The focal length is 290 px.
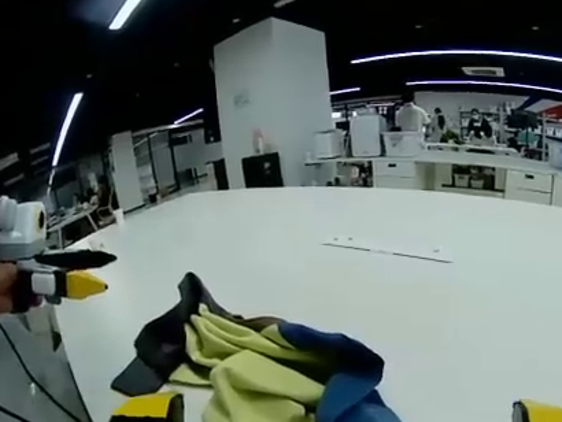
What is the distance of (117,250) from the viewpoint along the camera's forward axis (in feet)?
3.188

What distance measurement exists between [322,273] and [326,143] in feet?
7.674

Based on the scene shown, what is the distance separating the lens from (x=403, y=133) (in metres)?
2.199

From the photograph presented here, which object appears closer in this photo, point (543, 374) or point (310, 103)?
point (543, 374)

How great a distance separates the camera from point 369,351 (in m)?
0.225

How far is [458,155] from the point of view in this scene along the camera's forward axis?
2.339 metres

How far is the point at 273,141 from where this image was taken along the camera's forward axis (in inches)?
114.91

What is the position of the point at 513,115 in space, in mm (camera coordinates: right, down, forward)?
(4114, -2073, 3941)

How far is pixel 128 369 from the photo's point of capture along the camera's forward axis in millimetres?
328

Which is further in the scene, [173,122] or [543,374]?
[173,122]

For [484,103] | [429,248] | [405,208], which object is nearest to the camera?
[429,248]

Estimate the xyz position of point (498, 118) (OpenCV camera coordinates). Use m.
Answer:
(4.025, -2.071, 4.303)

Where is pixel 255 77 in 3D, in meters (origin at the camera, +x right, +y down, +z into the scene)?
(-0.327, -1.441, 2.884)

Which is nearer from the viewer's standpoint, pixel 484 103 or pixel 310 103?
pixel 310 103

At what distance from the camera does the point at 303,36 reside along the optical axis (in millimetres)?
2938

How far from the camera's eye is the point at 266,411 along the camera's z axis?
0.214 metres

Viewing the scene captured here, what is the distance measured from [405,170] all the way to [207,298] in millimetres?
2195

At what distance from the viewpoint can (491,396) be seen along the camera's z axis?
0.179 meters

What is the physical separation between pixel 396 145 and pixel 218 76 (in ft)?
7.385

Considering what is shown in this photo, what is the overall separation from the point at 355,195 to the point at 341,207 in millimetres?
186

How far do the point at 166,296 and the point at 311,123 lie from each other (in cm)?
295.8

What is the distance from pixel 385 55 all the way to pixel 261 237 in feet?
15.450

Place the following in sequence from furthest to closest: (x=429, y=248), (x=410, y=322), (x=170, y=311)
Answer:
(x=429, y=248) → (x=170, y=311) → (x=410, y=322)
